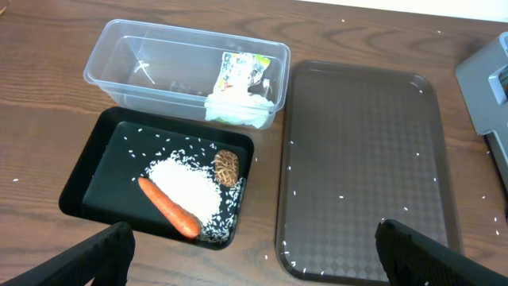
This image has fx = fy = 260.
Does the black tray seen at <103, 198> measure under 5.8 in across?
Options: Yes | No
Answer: No
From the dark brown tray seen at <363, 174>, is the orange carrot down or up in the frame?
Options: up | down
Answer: down
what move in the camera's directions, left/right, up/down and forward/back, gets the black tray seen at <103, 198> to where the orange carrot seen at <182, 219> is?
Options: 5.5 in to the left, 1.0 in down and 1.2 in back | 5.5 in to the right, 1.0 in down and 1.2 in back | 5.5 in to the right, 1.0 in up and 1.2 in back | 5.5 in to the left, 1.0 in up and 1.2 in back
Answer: 5.5 in to the right, 1.0 in down and 1.2 in back
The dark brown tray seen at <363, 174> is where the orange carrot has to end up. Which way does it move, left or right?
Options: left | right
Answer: right
